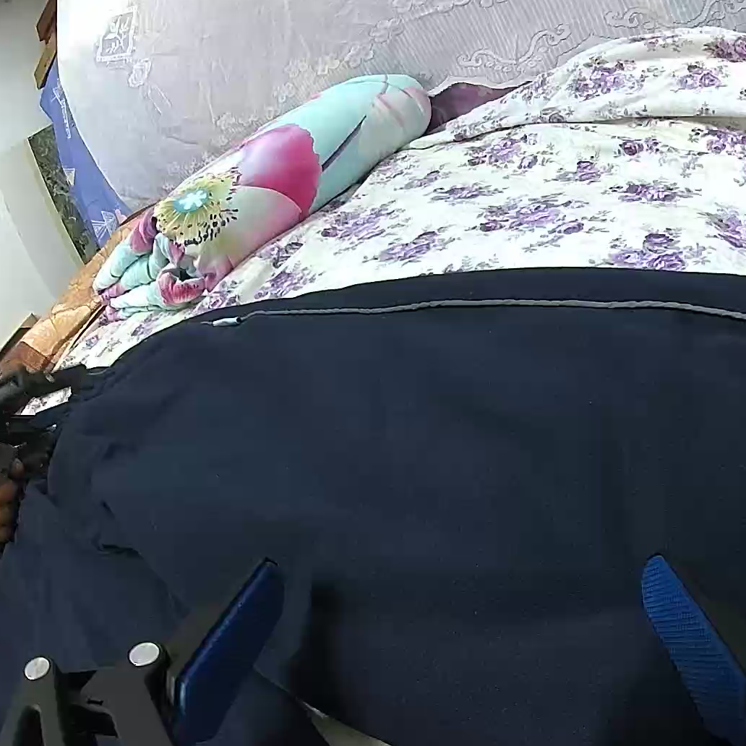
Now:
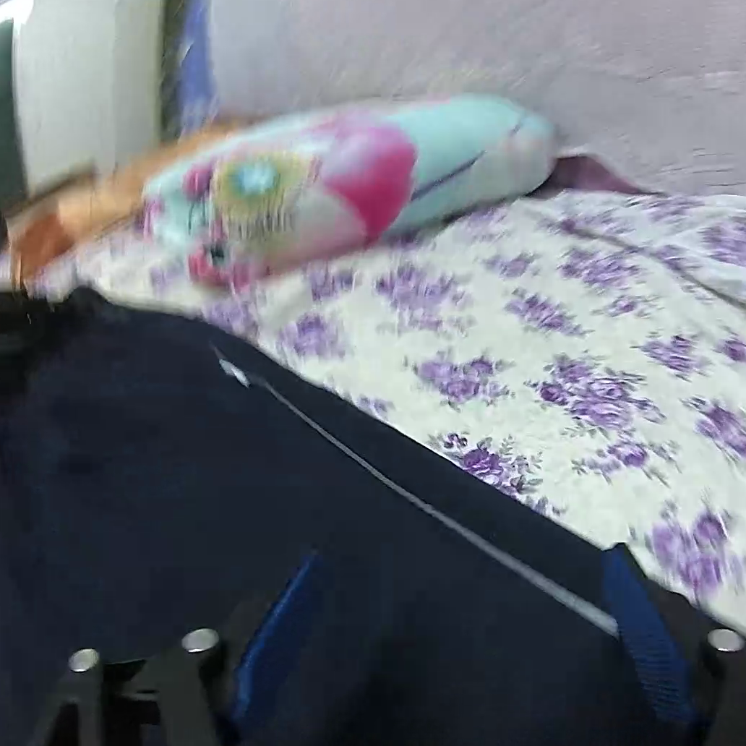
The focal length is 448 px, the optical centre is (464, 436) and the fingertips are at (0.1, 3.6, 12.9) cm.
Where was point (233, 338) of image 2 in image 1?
[219, 310]
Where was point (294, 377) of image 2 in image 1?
[279, 300]
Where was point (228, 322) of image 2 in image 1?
[210, 308]
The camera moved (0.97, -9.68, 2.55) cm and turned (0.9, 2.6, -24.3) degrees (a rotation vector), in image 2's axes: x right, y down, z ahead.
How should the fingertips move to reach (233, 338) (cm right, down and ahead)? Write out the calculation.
Match in image 1: (219, 310)
Lens distortion: too large to triangulate
Estimated depth ≈ 26.1 cm
Right of the camera ≈ -15.2 cm
Down from the camera ≈ -6.4 cm
From the fingertips = (right, down, depth) − fingertips = (-15.2, -6.4, 26.1) − (0.1, 3.6, 12.9) = (-15.3, -10.0, 13.2) cm
Between the fingers? no
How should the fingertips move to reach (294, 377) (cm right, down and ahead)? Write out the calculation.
Match in image 1: (279, 300)
Lens distortion: too large to triangulate
Estimated depth ≈ 24.2 cm
Right of the camera ≈ -9.8 cm
Down from the camera ≈ -3.4 cm
From the fingertips = (right, down, depth) − fingertips = (-9.8, -3.4, 24.2) − (0.1, 3.6, 12.9) = (-9.9, -7.0, 11.3) cm
Between the fingers? no
